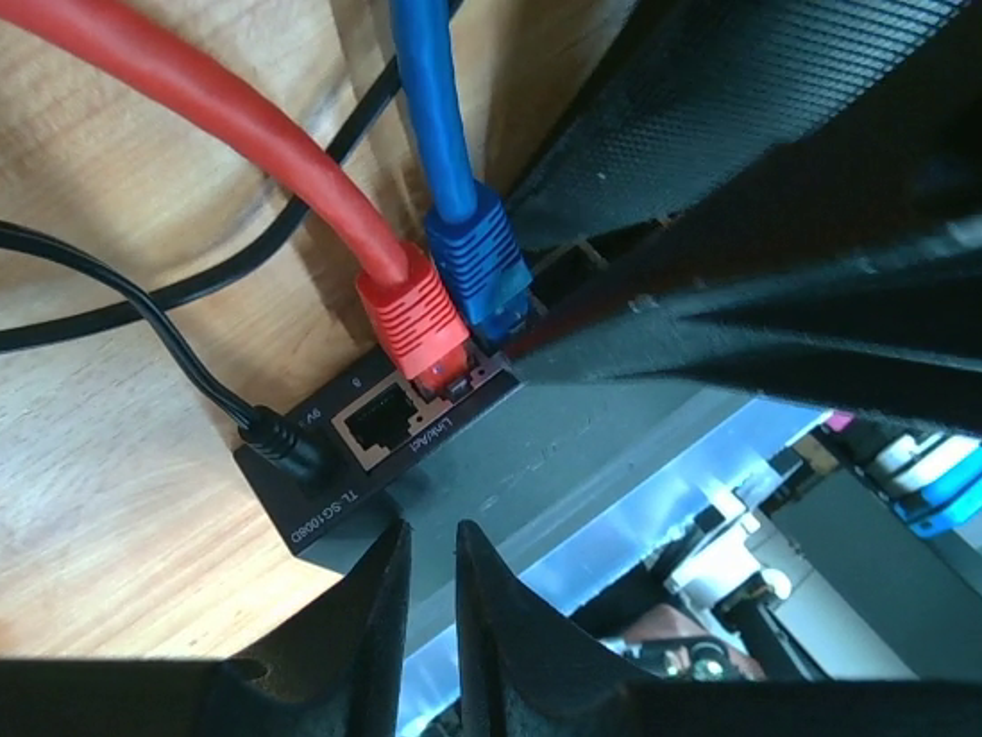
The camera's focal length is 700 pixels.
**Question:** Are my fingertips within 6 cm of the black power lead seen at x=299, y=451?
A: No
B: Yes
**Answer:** B

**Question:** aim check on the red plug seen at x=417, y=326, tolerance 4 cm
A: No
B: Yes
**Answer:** A

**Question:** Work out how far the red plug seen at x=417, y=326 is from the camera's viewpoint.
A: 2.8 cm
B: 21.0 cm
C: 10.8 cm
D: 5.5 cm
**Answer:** C

